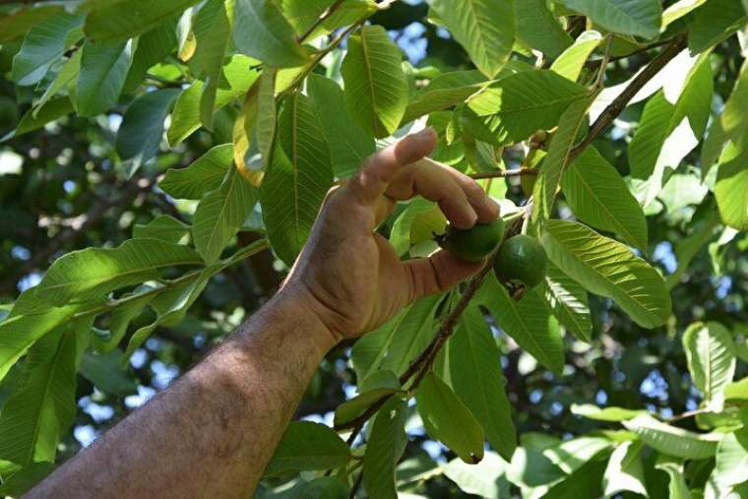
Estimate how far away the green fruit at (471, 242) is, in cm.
148.2
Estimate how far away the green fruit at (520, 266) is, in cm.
146.8
